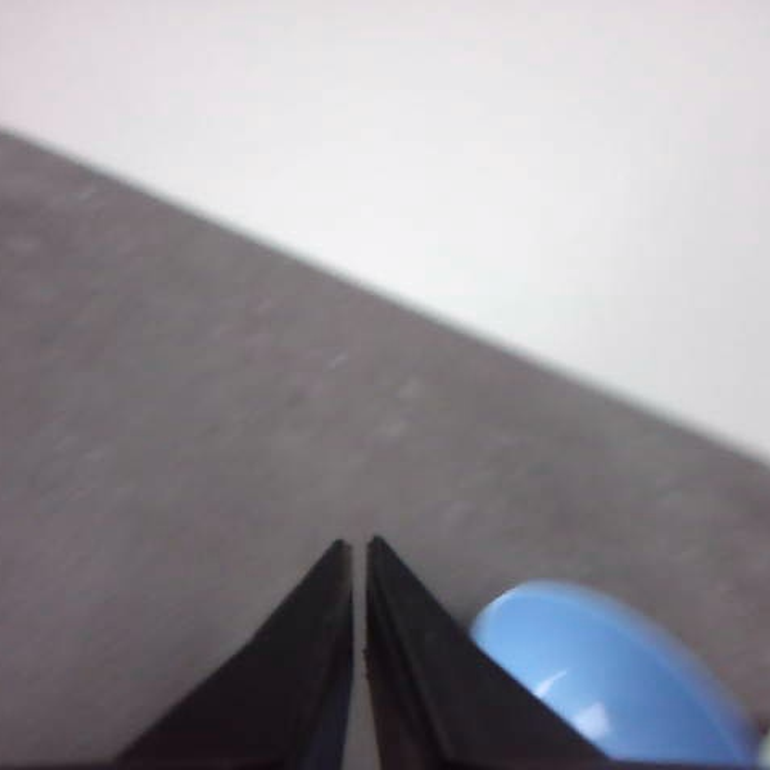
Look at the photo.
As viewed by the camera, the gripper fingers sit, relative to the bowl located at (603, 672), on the left.
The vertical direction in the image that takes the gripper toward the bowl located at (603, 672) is down.
